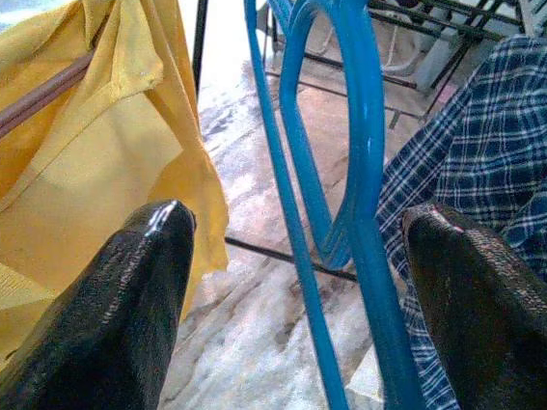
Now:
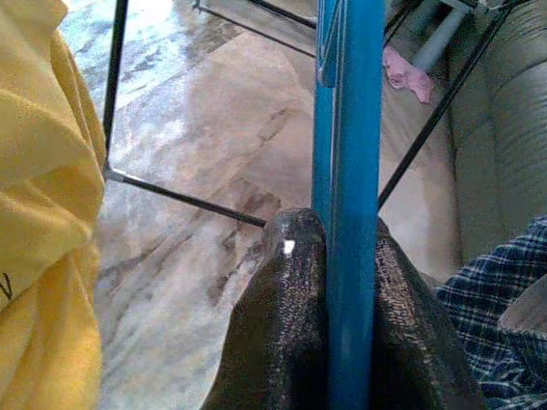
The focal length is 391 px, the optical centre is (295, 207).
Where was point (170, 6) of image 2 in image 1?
[239, 73]
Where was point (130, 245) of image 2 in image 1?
[206, 292]
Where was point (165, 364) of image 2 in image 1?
[236, 407]
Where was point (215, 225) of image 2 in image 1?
[282, 272]
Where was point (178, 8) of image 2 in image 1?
[247, 74]
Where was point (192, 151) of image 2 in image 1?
[260, 203]
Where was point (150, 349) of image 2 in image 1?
[223, 393]
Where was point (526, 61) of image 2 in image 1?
out of view
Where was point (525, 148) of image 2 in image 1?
out of view
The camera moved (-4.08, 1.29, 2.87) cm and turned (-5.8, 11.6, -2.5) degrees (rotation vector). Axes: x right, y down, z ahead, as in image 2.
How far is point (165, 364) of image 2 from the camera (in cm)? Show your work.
Match in image 1: (236, 407)
Lens distortion: small
With the camera's turn undone = (236, 407) rotated by (5.8, -11.6, 2.5) degrees = (148, 364)
Parallax in x = 148 − 165 = -17 px
Pixels from centre = 148 − 295 = -147 px
Depth = (focal length × move right − pixels from centre × move ahead) / parallax = (391 × (-4.08) − (-147) × 2.87) / (-17) = (-1595.28 − (-421.89)) / (-17) = -1173.39 / (-17) = 69.0 cm
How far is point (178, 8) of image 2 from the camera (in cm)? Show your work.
Match in image 1: (247, 74)
Lens distortion: small
With the camera's turn undone = (247, 74) rotated by (5.8, -11.6, 2.5) degrees = (167, 16)
Parallax in x = 167 − 178 = -11 px
Pixels from centre = 167 − 295 = -128 px
Depth = (focal length × move right − pixels from centre × move ahead) / parallax = (391 × (-4.08) − (-128) × 2.87) / (-11) = (-1595.28 − (-367.36)) / (-11) = -1227.92 / (-11) = 111.6 cm
